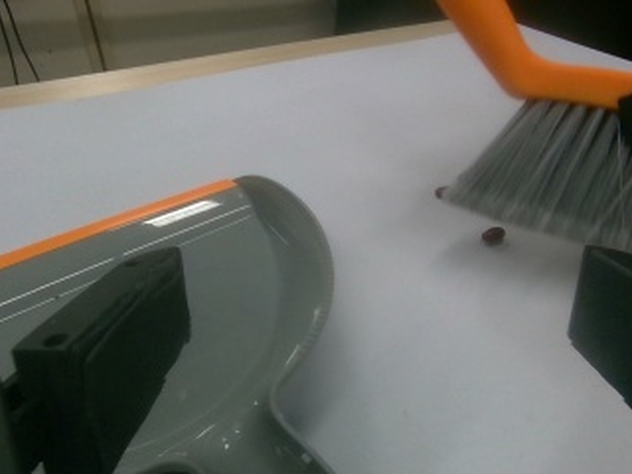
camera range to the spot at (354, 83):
400 mm.
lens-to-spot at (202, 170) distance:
274 mm.
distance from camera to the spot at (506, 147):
204 mm.
